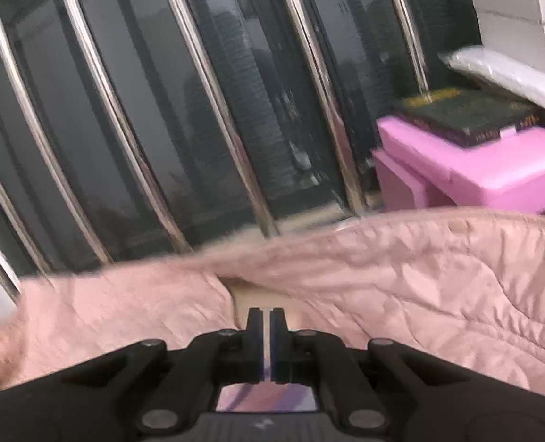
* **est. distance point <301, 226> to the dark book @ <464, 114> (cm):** 33.4
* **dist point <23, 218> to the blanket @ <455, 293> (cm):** 62.0
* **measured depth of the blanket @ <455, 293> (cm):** 22.0
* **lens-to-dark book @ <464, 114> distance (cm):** 27.9
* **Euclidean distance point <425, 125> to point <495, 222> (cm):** 16.5
